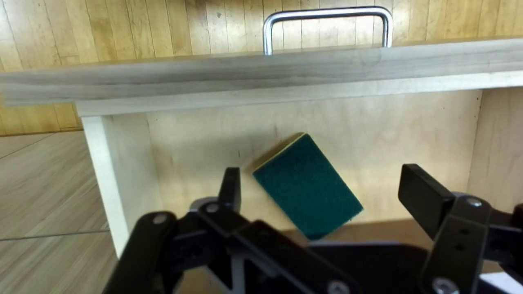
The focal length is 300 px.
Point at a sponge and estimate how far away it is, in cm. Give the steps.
Location: (308, 188)
Edge pixels: (274, 147), (336, 228)
Apparent size = sqrt((336 - 274)**2 + (228 - 147)**2) = 102 px
True size ~ 11.1 cm
Depth = focal length * true size / apparent size = 300 * 11.1 / 102 = 32.6 cm
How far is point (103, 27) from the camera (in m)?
0.901
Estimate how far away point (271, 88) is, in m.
0.189
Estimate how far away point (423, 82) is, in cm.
19.5
